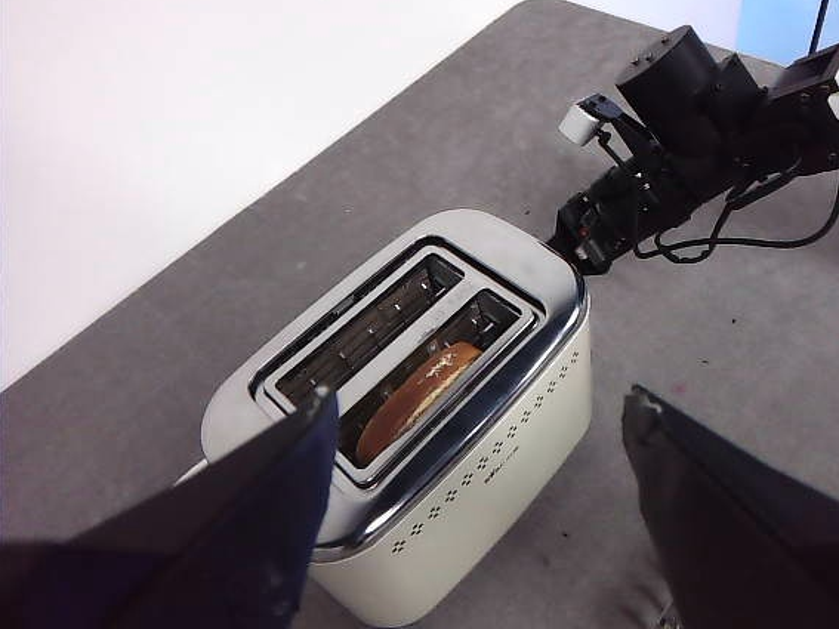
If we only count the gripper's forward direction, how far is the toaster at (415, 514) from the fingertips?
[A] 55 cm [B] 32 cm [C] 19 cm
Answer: [C] 19 cm
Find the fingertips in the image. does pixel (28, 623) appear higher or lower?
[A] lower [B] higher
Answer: [A] lower
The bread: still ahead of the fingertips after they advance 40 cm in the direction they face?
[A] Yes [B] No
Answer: [B] No
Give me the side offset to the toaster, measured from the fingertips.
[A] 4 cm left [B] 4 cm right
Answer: [A] 4 cm left
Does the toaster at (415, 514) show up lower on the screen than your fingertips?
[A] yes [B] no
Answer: [A] yes
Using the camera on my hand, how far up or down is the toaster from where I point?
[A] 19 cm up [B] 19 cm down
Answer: [B] 19 cm down
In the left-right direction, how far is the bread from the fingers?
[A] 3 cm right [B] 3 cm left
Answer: [B] 3 cm left
